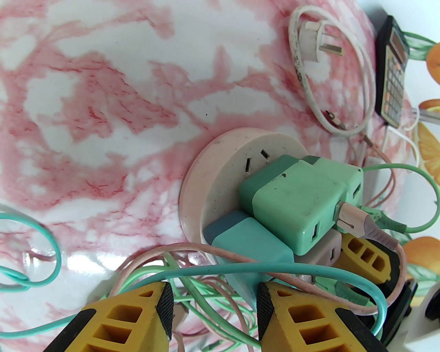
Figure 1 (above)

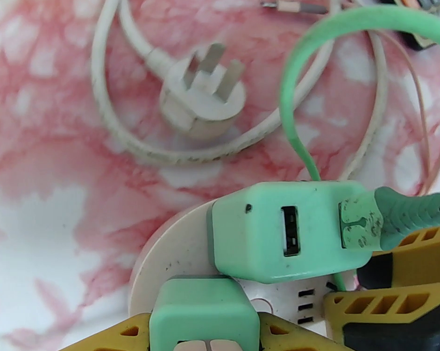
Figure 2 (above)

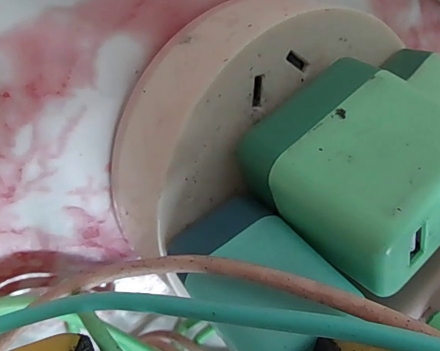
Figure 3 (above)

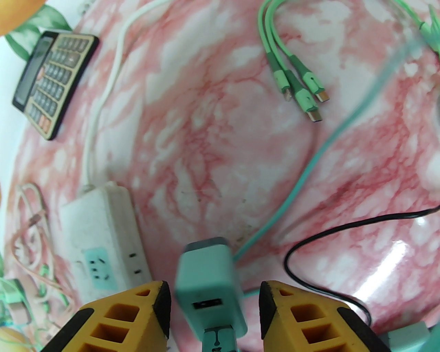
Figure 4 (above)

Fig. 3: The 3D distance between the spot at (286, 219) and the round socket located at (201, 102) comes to 3 centimetres.
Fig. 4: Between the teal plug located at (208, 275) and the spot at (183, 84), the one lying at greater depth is the spot at (183, 84).
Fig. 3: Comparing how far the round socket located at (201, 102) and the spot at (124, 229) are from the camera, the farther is the spot at (124, 229).
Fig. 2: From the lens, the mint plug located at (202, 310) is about 7 centimetres away.
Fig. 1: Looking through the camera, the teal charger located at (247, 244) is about 10 centimetres away.
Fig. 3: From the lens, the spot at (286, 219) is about 12 centimetres away.
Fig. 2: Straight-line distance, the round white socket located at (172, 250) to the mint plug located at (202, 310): 4 centimetres.
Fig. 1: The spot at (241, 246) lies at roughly 10 centimetres from the camera.
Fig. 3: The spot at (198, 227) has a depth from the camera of 13 centimetres.
